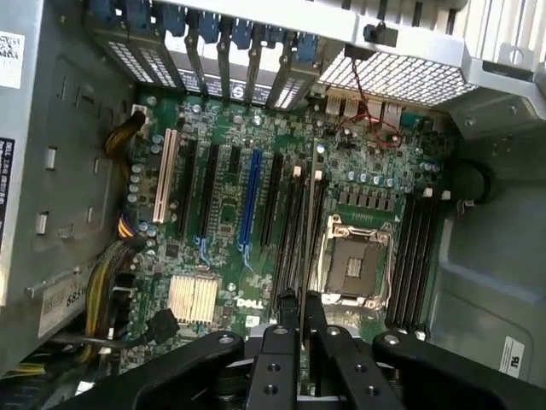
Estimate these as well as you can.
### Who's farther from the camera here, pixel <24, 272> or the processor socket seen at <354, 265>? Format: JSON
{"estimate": "processor socket seen at <354, 265>"}

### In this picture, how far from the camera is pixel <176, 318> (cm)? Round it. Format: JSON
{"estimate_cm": 32}

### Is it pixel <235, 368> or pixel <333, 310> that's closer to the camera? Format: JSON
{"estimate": "pixel <235, 368>"}

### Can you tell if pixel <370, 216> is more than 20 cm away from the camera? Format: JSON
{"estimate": true}

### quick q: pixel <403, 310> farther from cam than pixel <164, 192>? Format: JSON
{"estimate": true}

